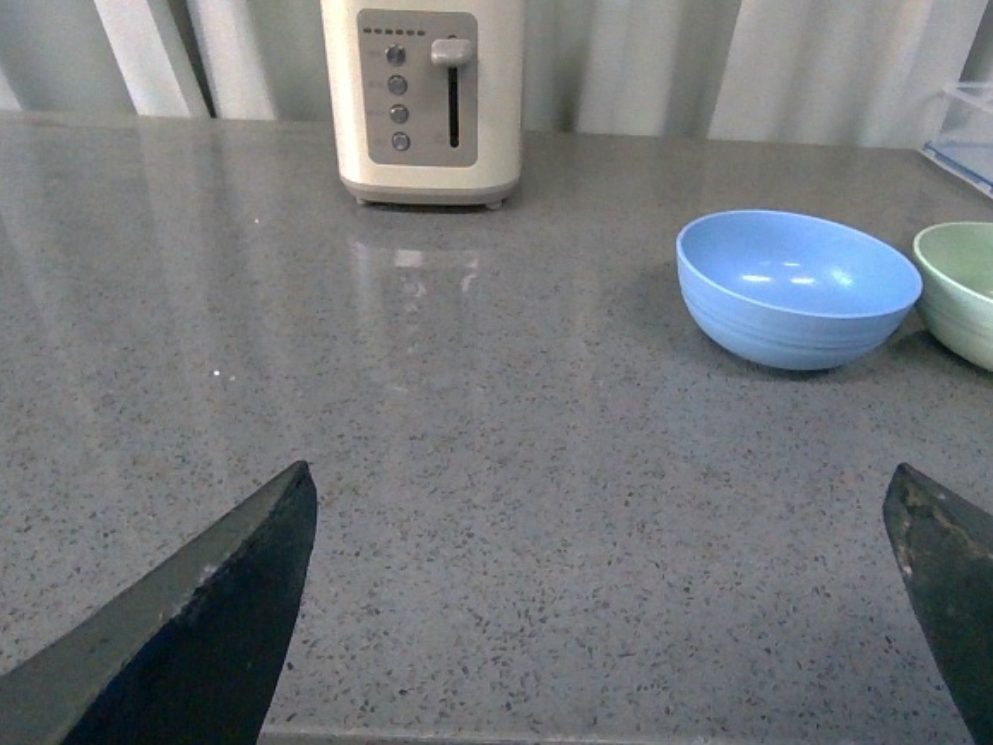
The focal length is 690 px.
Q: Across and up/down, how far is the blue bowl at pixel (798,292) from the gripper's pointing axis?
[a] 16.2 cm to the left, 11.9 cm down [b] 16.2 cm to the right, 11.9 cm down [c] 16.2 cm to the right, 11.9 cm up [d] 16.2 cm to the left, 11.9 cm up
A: [b] 16.2 cm to the right, 11.9 cm down
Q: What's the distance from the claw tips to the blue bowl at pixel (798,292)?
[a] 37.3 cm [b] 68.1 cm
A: [a] 37.3 cm
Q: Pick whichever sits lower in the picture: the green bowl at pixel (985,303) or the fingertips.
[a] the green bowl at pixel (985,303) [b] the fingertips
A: [b] the fingertips
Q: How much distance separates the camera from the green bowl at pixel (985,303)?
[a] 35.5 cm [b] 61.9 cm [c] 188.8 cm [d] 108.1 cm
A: [a] 35.5 cm
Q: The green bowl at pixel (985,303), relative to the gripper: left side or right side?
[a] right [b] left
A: [a] right
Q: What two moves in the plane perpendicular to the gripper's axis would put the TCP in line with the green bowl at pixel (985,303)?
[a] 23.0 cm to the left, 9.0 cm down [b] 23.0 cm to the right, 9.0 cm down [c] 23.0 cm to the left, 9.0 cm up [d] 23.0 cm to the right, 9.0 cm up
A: [b] 23.0 cm to the right, 9.0 cm down
